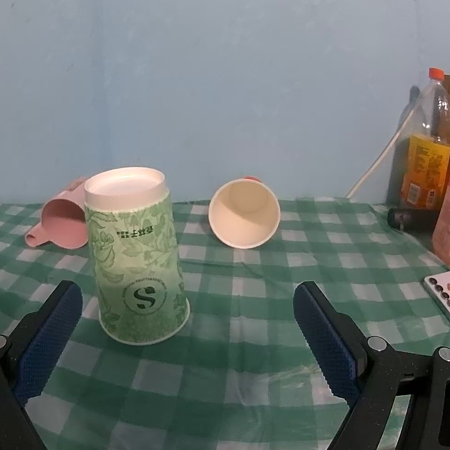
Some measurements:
<question>After the orange drink bottle at [425, 151] and the cream paper cup at [244, 214] trade places, the cream paper cup at [244, 214] ends up on which side of where it started in the image, left or right?
(A) right (B) left</question>
<answer>(A)</answer>
<question>If you scatter-plot the objects' pixel coordinates on matplotlib's default y-up axes without inverting them, which of the orange drink bottle at [425, 151] or the pink handled cup at [64, 221] is plotted higher?
(A) the pink handled cup (B) the orange drink bottle</question>
<answer>(A)</answer>
<question>If the orange drink bottle at [425, 151] were dragged vertically to the bottom of the photo, would the bottom-left quarter contain it?
(A) no (B) yes</question>
<answer>(A)</answer>
<question>If a portrait-mode effect kept the foreground crisp and blurred the background, which of the pink handled cup at [64, 221] or the green paper cup at [139, 260] would end up blurrier?
(A) the green paper cup (B) the pink handled cup</question>
<answer>(B)</answer>
